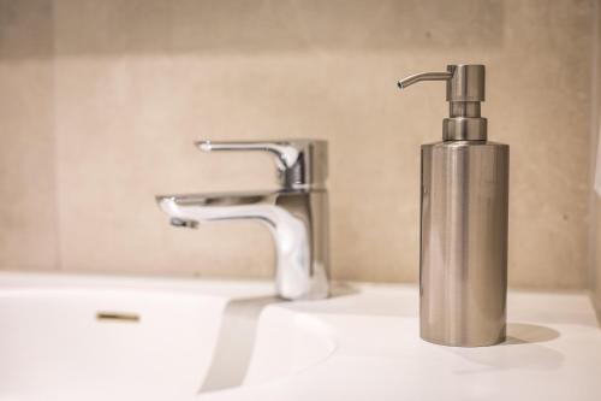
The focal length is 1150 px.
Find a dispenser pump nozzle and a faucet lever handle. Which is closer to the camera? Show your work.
Dispenser pump nozzle: pixel (459, 100), depth ≈ 75.4 cm
Faucet lever handle: pixel (287, 159), depth ≈ 88.5 cm
Depths: 75.4 < 88.5
Answer: dispenser pump nozzle
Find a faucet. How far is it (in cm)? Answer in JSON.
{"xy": [275, 212], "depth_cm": 88.5}
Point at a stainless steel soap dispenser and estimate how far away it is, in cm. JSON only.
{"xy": [463, 219], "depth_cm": 74.1}
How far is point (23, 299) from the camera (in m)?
0.942
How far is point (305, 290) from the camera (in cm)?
89.4
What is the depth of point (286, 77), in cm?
96.7
